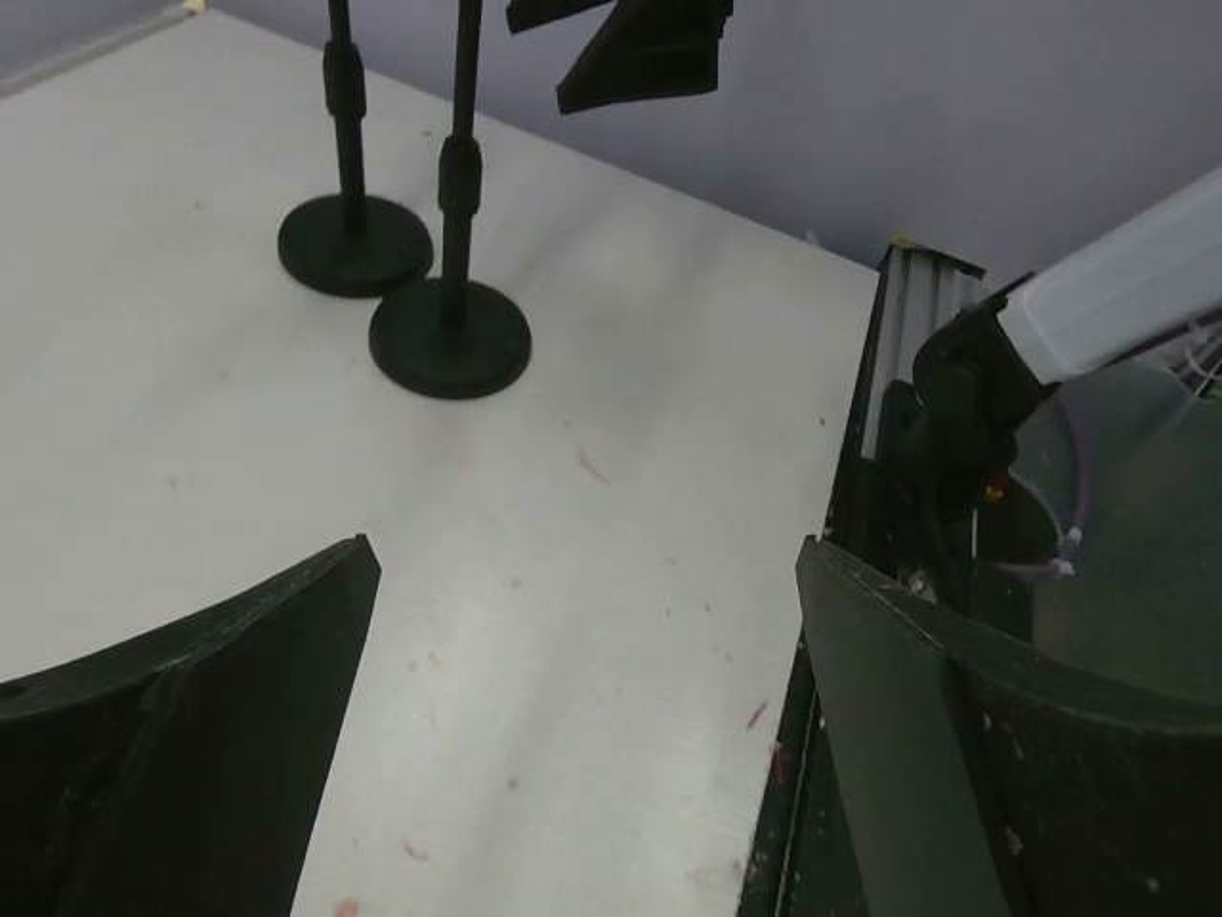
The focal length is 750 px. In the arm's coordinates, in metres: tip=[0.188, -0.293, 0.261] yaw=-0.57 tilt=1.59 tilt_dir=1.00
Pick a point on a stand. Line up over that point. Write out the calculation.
Stand: pixel (451, 339)
Where the gripper would land: (501, 862)
Gap right in the picture ≈ -0.064 m
Gap up in the picture ≈ 0.309 m
Picture right, in the arm's axes = (cos(yaw), sin(yaw)) = (cos(-0.57), sin(-0.57)) = (0.842, -0.540)
Picture up, in the arm's axes = (-sin(yaw), cos(yaw)) = (0.540, 0.842)
Move = gap right · picture right + gap up · picture up = -0.064 · (0.842, -0.540) + 0.309 · (0.540, 0.842) = (0.113, 0.295) m
Goal = tip + move = (0.188, -0.293) + (0.113, 0.295) = (0.301, 0.002) m
Length of the move = √(0.113² + 0.295²) = 0.316 m
Lined up before moving (within 0.02 m)? 0.316 ≥ 0.02, so no
